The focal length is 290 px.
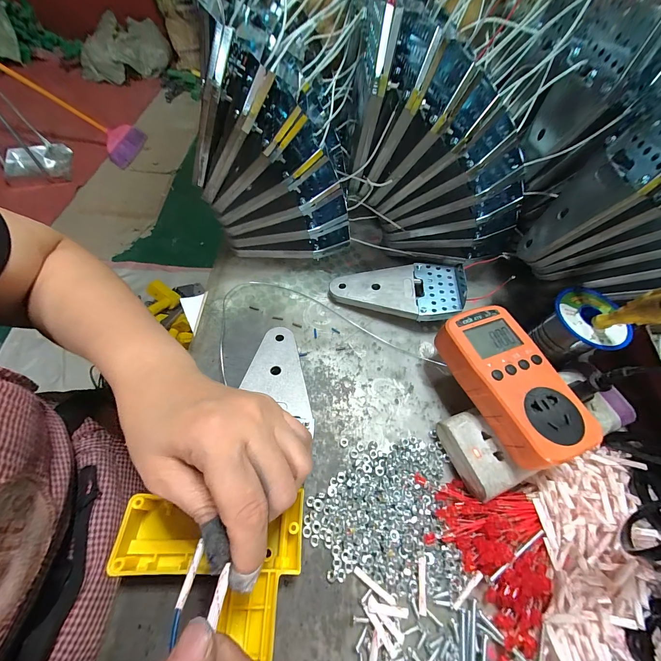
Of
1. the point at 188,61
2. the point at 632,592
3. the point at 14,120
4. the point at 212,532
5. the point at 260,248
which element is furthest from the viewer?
the point at 188,61

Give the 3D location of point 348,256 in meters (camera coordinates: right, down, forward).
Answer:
(0.022, -0.092, 0.364)

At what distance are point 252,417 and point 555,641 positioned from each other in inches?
9.44

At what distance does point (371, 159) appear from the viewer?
268mm

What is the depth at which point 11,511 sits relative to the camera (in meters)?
0.19

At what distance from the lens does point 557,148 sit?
0.848 feet

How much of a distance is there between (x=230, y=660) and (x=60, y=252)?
316 mm

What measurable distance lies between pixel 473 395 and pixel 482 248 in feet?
0.59

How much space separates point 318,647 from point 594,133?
42.8 centimetres

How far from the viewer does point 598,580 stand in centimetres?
20.2

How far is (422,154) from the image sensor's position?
25.4cm

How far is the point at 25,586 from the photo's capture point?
8.02 inches

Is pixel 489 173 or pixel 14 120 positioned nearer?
pixel 489 173

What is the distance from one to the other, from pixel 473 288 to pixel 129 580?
0.41 meters

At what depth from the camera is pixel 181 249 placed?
137.6 centimetres

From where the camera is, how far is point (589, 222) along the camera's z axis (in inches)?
9.14

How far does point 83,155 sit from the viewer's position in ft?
5.16

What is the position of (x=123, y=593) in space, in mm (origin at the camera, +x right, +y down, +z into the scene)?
(-134, 171, 191)

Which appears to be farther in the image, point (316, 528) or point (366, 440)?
point (366, 440)

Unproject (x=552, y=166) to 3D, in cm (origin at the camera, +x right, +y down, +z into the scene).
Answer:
(20.6, -15.2, 27.3)

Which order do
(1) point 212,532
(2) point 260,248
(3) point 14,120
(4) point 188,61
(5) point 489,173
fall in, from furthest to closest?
1. (4) point 188,61
2. (3) point 14,120
3. (2) point 260,248
4. (5) point 489,173
5. (1) point 212,532

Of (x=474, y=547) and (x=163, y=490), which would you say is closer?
(x=163, y=490)

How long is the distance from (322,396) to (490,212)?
0.24 meters
